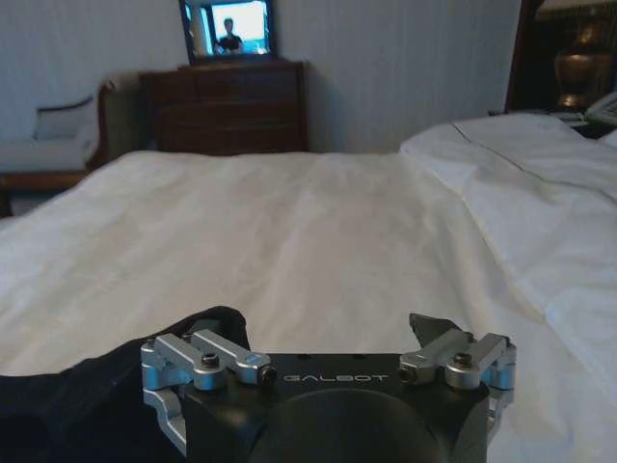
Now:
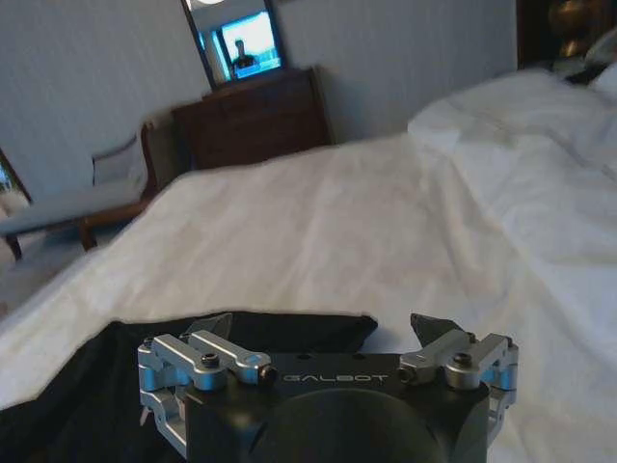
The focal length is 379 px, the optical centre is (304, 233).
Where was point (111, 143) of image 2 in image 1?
[63, 97]
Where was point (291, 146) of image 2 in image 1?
[265, 141]
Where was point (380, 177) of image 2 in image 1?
[373, 203]
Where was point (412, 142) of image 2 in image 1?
[407, 167]
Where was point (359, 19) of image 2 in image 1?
[359, 24]
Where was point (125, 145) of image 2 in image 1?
[78, 103]
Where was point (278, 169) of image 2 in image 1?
[249, 167]
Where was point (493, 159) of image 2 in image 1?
[524, 212]
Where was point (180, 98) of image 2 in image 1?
[152, 65]
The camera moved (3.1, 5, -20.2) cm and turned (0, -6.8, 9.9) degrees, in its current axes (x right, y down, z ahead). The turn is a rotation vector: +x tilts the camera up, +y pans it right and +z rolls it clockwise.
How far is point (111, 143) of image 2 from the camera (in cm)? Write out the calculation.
Same point in image 1: (63, 97)
Lens distortion: small
Corrected for the turn = (63, 97) rotated by (0, 6.8, -9.9) degrees = (104, 143)
Disparity in x = 104 - 111 = -7 px, too small to triangulate
Estimated depth: about 363.0 cm
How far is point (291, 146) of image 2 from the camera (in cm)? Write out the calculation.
Same point in image 1: (265, 141)
Lens distortion: small
Corrected for the turn = (265, 141) rotated by (0, 6.8, -9.9) degrees = (295, 146)
Disparity in x = 295 - 291 = 4 px, too small to triangulate
Estimated depth: about 298.1 cm
